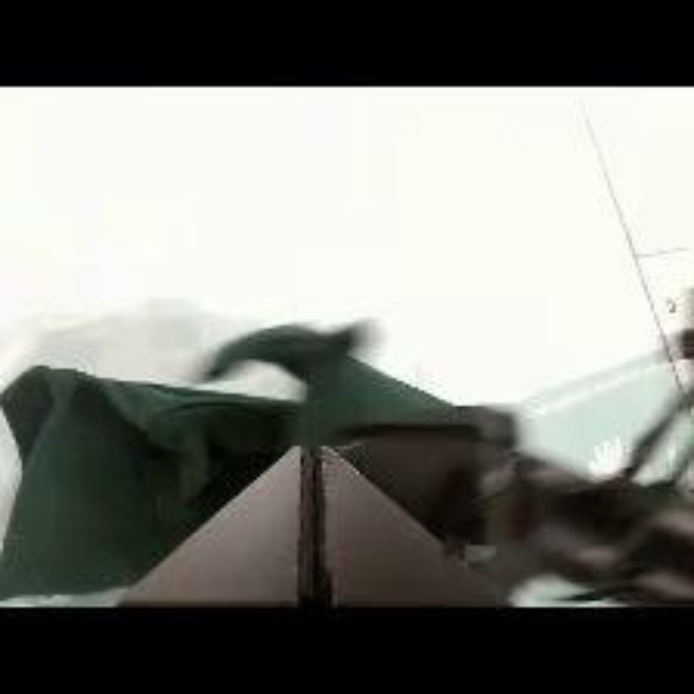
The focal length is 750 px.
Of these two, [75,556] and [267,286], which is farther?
[267,286]

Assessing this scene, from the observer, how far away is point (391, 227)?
671mm

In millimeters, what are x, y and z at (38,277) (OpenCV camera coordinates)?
(-182, -52, 477)

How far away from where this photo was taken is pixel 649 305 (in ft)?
2.910

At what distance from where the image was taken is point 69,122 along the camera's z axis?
0.517 meters

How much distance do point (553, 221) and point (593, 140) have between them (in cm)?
16.1

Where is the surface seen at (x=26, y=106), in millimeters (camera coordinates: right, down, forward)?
(-200, -170, 502)

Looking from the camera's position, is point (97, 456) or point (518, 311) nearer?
point (97, 456)

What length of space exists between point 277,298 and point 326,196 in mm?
115

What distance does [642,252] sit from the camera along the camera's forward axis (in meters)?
0.907

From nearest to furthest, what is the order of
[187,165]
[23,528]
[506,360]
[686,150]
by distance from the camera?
1. [23,528]
2. [187,165]
3. [506,360]
4. [686,150]

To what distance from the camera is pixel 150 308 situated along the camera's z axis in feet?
1.692

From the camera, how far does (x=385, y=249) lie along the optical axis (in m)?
0.661

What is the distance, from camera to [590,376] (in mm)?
789

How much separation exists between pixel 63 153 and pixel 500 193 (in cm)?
45.2

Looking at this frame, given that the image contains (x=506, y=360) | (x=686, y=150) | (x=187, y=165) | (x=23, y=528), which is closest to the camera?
(x=23, y=528)

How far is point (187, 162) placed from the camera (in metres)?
0.564

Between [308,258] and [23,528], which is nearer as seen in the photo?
[23,528]

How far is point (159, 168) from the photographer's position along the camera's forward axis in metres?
0.548

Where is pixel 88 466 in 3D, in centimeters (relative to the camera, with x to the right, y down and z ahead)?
(-13.4, 6.1, 42.3)

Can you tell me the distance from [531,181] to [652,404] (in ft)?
0.942

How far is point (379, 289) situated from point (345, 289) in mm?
38

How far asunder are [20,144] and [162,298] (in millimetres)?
137
